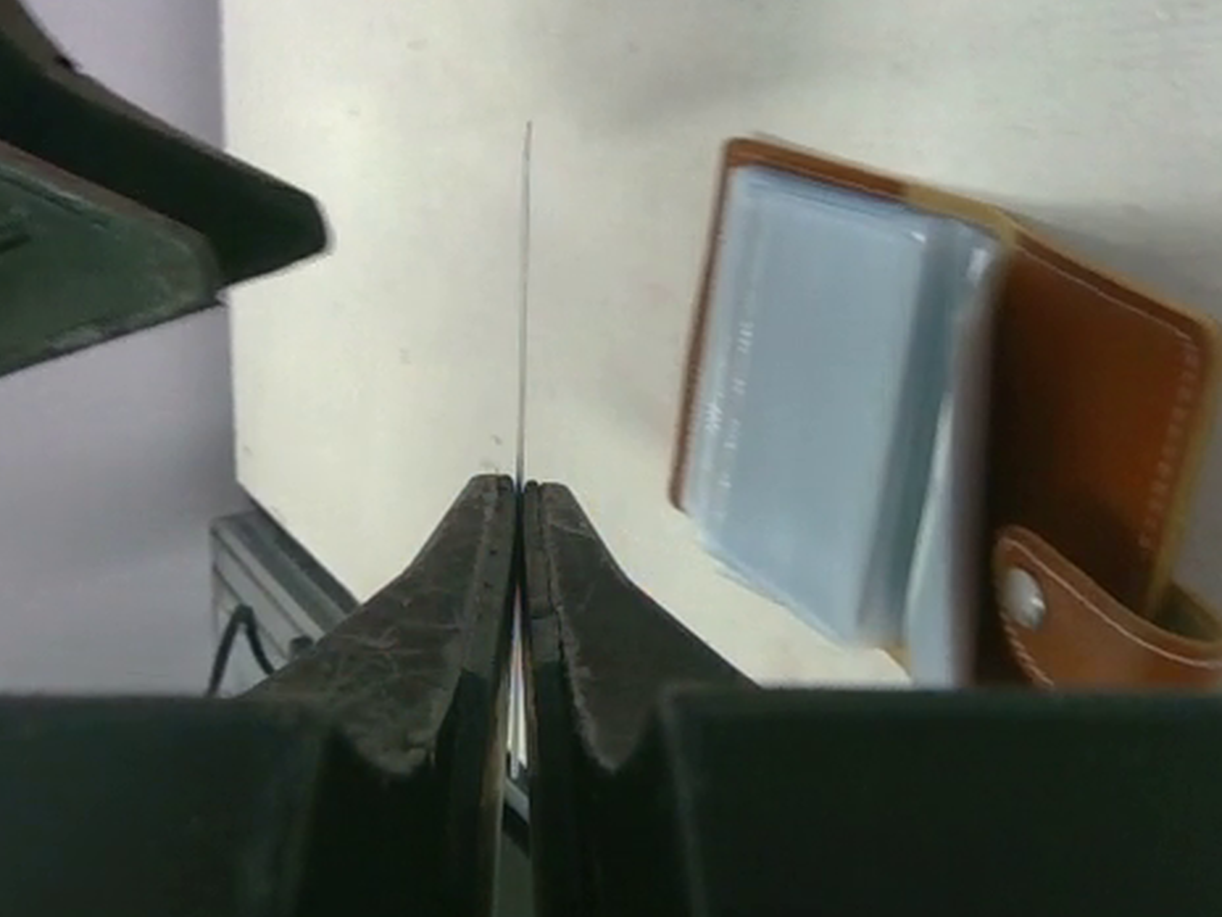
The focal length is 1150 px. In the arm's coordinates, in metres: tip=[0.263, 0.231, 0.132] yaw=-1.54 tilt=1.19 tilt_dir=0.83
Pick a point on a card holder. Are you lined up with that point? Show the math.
Card holder: at (962, 415)
Spot straight below the gripper: (1089, 409)
Error right in the image ≈ -0.026 m
Error up in the image ≈ -0.005 m
Image right, in the arm's axes = (cos(yaw), sin(yaw)) = (cos(-1.54), sin(-1.54)) = (0.031, -1.000)
Image up, in the arm's axes = (-sin(yaw), cos(yaw)) = (1.000, 0.031)
Move = error right · image right + error up · image up = -0.026 · (0.031, -1.000) + (-0.005) · (1.000, 0.031) = (-0.006, 0.026) m
Target = tip + move = (0.263, 0.231) + (-0.006, 0.026) = (0.257, 0.257) m
Distance to move = √((-0.006)² + 0.026²) = 0.027 m
Lined up (within 0.02 m)? 0.027 ≥ 0.02, so no
